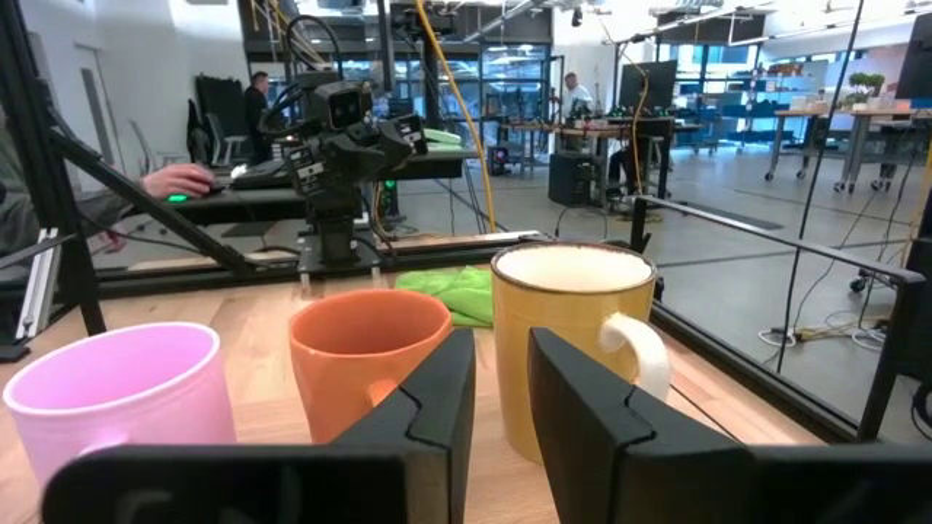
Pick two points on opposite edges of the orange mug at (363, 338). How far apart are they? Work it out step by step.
Actual size ≈ 9.0 cm
Edges: (298, 388), (423, 295)
Size in the image = √((423 - 298)² + (388 - 295)²) = 156 px
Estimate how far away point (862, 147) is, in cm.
408.4
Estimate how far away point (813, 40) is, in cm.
459.4
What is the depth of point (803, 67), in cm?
466.8
